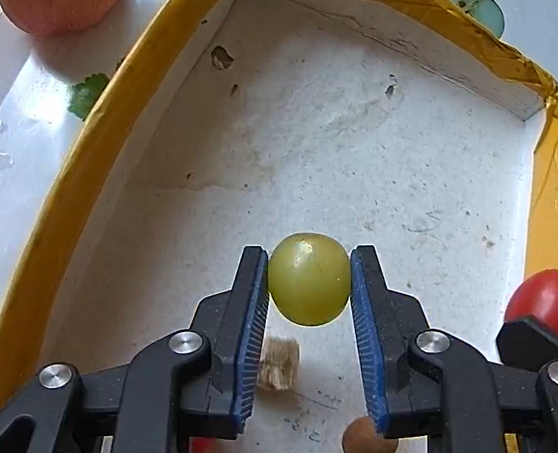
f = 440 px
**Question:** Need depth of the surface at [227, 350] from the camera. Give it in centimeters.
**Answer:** around 8.6 centimeters

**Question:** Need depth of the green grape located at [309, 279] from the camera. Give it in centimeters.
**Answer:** around 11.7 centimeters

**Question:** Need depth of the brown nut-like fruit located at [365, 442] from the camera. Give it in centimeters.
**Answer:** around 14.9 centimeters

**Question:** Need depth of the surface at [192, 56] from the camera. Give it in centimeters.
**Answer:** around 17.7 centimeters

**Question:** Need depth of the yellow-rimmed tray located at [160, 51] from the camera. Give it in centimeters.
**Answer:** around 14.3 centimeters

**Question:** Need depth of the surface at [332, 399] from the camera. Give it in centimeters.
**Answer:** around 16.9 centimeters

